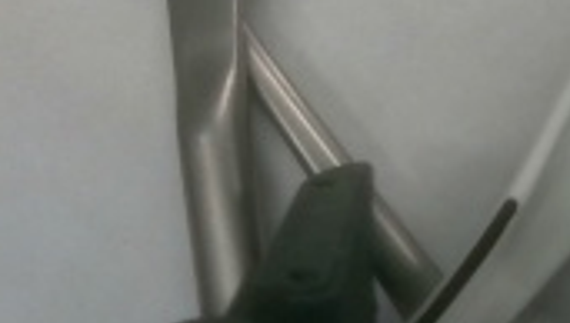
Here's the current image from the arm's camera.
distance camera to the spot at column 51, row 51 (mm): 127
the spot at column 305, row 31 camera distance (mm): 117
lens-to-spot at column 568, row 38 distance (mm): 107
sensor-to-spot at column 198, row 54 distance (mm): 113
